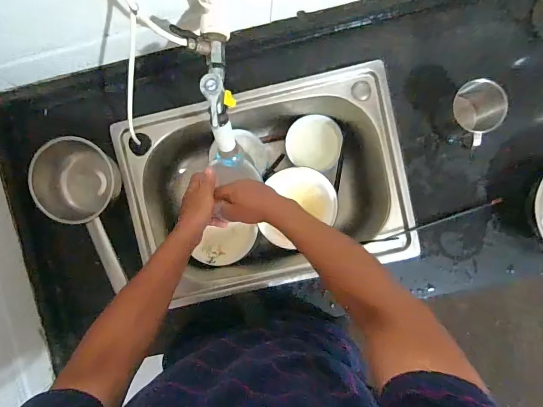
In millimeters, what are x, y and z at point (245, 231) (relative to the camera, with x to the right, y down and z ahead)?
(-62, 66, 804)

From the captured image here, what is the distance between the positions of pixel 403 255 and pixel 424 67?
338 mm

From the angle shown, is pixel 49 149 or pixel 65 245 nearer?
pixel 49 149

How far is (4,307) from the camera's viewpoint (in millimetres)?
496

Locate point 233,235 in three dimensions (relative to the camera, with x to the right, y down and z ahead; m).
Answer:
(-0.090, 0.075, 0.801)

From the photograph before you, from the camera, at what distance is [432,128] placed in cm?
67.6

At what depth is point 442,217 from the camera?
663 mm

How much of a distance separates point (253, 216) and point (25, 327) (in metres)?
0.41

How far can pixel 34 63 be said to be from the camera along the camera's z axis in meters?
0.54

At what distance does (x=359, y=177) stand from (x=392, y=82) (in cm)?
18.9

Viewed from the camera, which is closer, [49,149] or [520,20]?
[49,149]

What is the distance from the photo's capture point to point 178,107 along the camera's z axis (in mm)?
644

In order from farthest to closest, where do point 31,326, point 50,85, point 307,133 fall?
1. point 307,133
2. point 50,85
3. point 31,326

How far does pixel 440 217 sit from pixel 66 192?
0.67 m

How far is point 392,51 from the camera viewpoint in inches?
25.99

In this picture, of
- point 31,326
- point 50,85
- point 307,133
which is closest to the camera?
point 31,326

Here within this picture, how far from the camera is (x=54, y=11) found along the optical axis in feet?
1.58

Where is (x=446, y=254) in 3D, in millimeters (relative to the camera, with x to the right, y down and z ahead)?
(318, 96, 670)

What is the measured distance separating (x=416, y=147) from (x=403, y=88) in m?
0.11

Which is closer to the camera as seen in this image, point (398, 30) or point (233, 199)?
point (233, 199)

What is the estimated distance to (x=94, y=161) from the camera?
0.66 meters

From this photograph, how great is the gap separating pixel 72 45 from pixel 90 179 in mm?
239

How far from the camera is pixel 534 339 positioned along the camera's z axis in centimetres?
137.5
